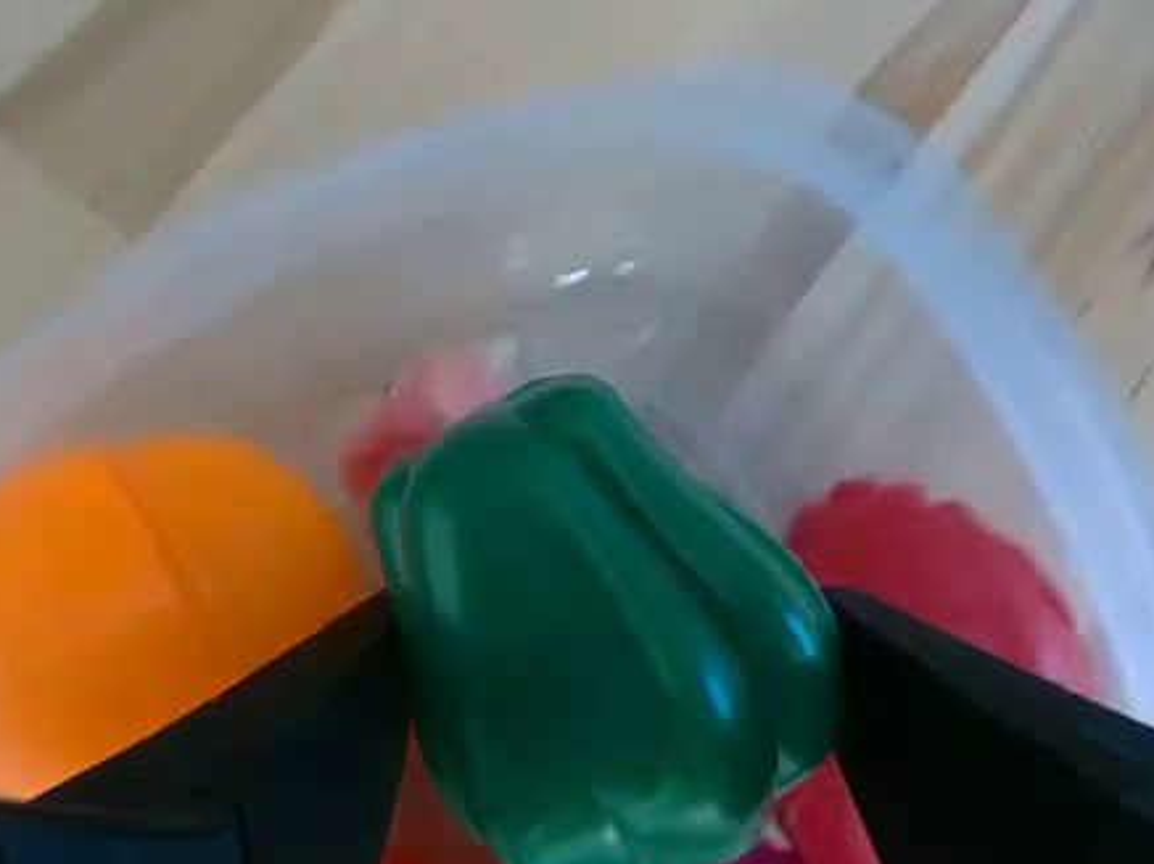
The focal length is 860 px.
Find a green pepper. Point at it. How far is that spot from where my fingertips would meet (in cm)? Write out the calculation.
Where the fingertips would meet: at (629, 625), depth ≈ 10.9 cm
Green pepper: at (595, 635), depth ≈ 8.4 cm
Ahead = object depth - fingertip depth = 8.4 - 10.9 = -2.5 cm
Right of the fingertips ≈ -0.6 cm
Down from the fingertips ≈ -0.3 cm
Straight-line distance = √(ahead² + right² + down²) = √((-2.5)² + (-0.6)² + (-0.3)²) = 2.6 cm
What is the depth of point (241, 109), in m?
0.141
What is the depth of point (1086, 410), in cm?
16.3
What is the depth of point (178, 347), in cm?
14.0
